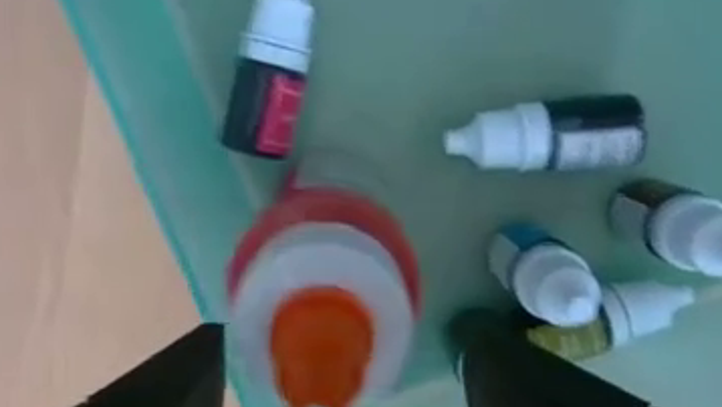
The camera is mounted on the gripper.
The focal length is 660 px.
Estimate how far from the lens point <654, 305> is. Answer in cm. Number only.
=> 18.2
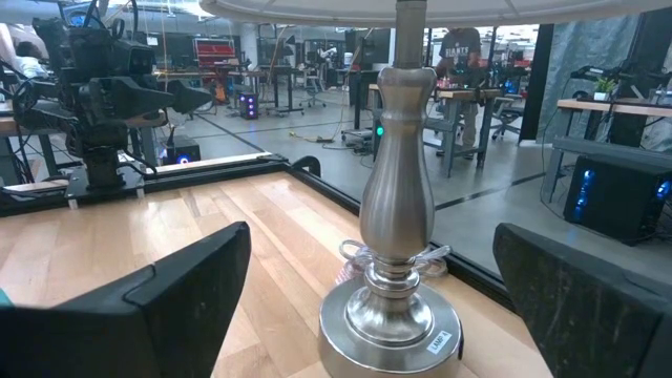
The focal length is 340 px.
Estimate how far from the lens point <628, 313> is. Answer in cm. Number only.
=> 6.1
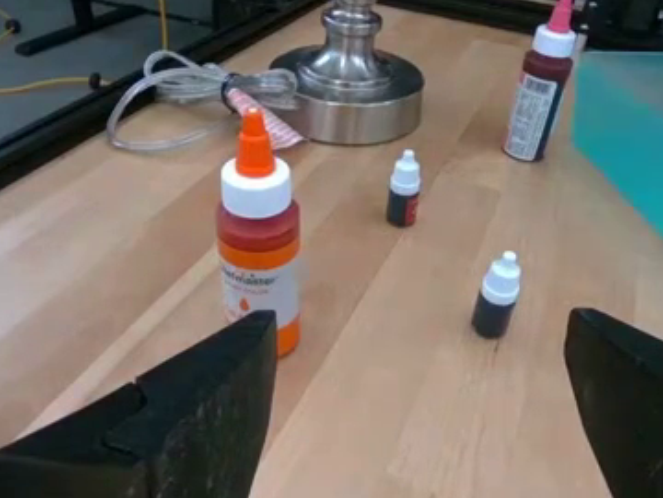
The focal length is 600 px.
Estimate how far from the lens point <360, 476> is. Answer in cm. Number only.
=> 24.2
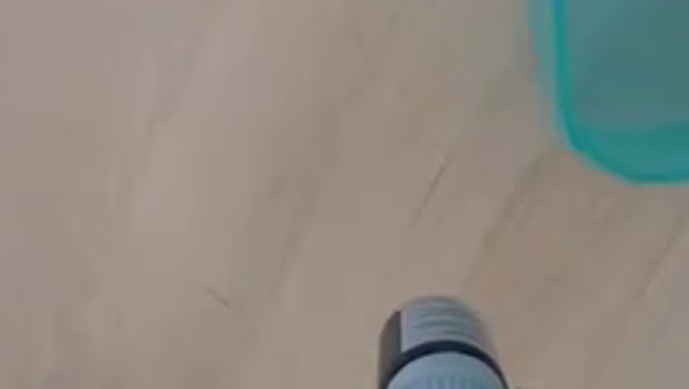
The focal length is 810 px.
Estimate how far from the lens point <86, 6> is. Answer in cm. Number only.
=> 22.3
